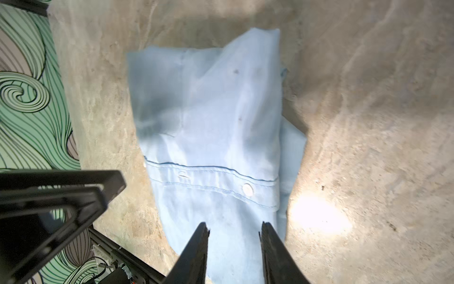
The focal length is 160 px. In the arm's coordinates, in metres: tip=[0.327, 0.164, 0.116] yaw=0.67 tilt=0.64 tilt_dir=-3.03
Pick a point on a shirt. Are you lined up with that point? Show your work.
Shirt: at (209, 110)
Spot straight below the gripper: (265, 190)
Offset right in the picture ≈ -0.048 m
Offset up in the picture ≈ 0.067 m
Picture right, in the arm's axes = (cos(yaw), sin(yaw)) = (cos(0.67), sin(0.67)) = (0.784, 0.621)
Picture up, in the arm's axes = (-sin(yaw), cos(yaw)) = (-0.621, 0.784)
Move = offset right × picture right + offset up × picture up = -0.048 × (0.784, 0.621) + 0.067 × (-0.621, 0.784) = (-0.079, 0.023) m
New position = tip + move = (0.327, 0.164) + (-0.079, 0.023) = (0.248, 0.187) m
Distance to move = √((-0.079)² + 0.023²) = 0.082 m
Lined up (within 0.02 m)? 0.082 ≥ 0.02, so no
